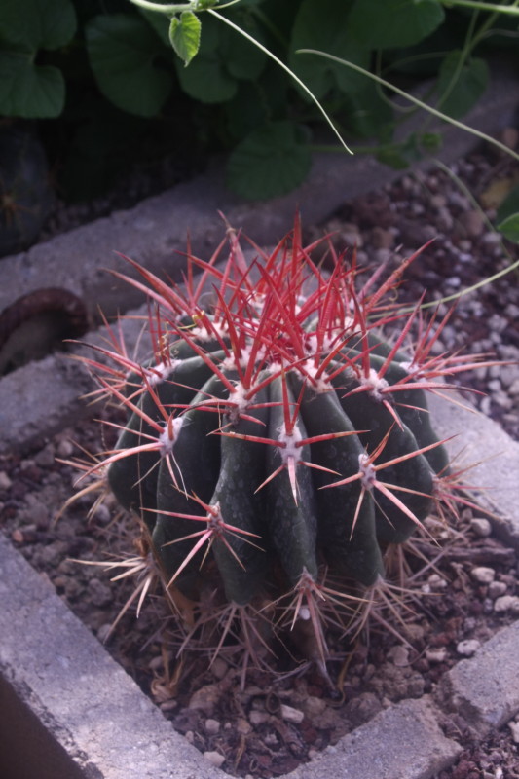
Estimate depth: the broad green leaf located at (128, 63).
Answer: 124.4 centimetres.
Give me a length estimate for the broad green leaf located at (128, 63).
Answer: 9.7 centimetres.
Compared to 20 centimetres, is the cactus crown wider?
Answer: Yes.
